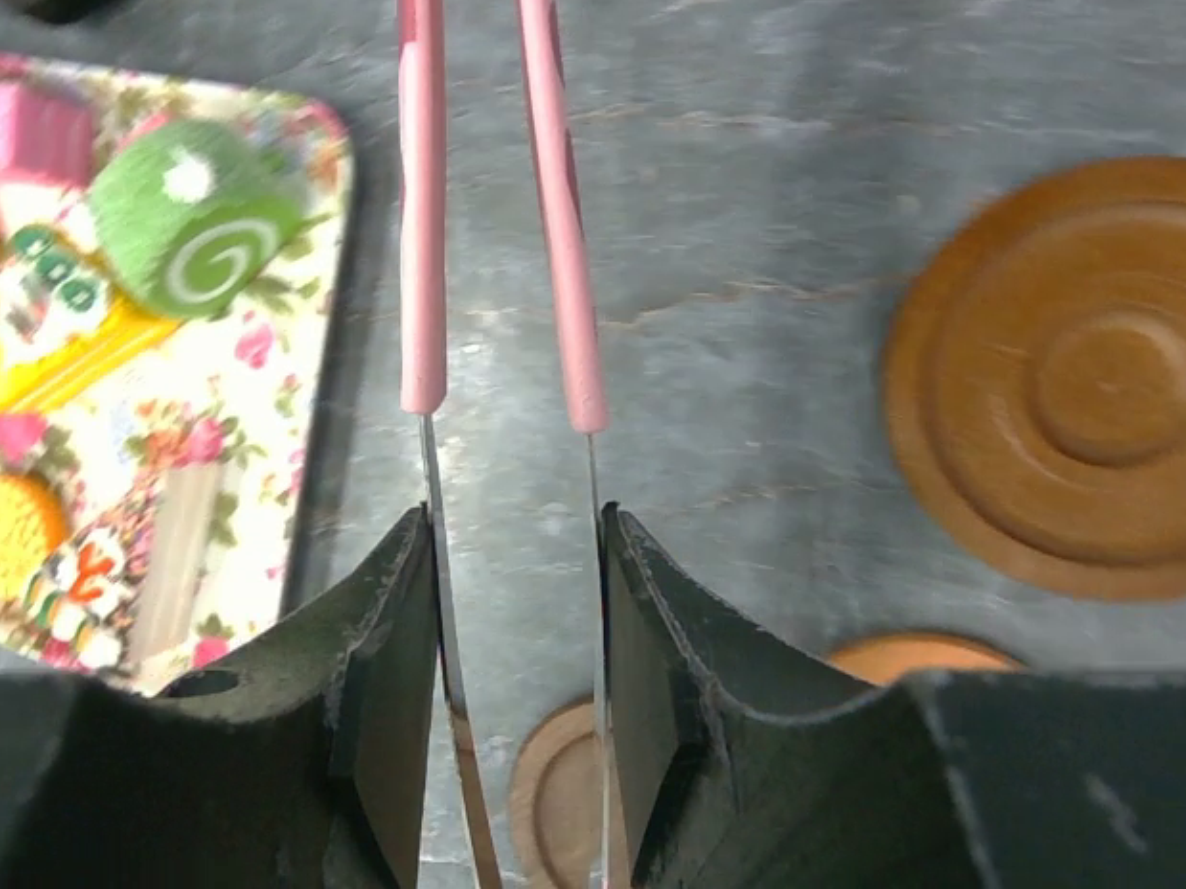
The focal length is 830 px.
Operator: Before I pick it up, is the green roll cake at (192, 219) wider than 8 cm?
a: Yes
b: No
Robot: b
Operator: Work out how far the green roll cake at (192, 219) is from the camera's viewpoint.
a: 23.8 cm
b: 10.8 cm
c: 52.3 cm
Robot: a
